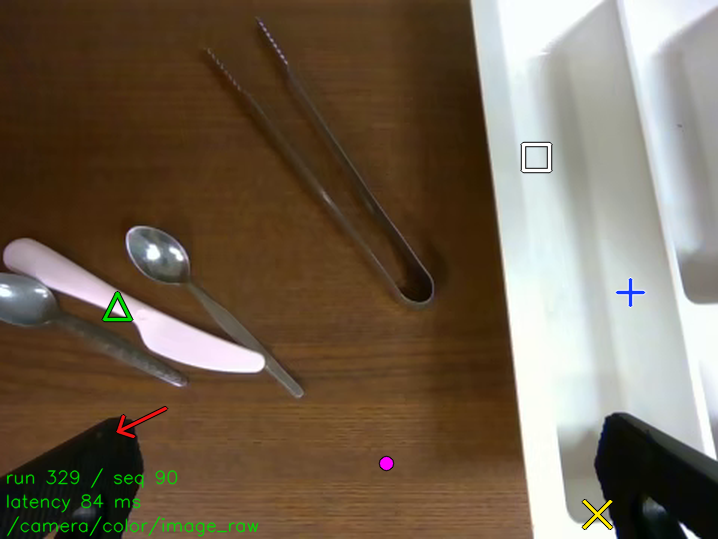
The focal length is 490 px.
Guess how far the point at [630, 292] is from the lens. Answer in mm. approx. 281 mm
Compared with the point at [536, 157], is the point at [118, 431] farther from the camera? no
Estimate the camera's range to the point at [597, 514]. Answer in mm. approx. 228 mm
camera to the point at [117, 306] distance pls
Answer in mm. approx. 294 mm
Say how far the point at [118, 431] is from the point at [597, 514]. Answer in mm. approx. 228 mm
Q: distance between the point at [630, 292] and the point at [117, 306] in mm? approx. 305 mm
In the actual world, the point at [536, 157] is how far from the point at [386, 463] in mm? approx. 216 mm
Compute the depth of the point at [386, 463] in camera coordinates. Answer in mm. approx. 277 mm
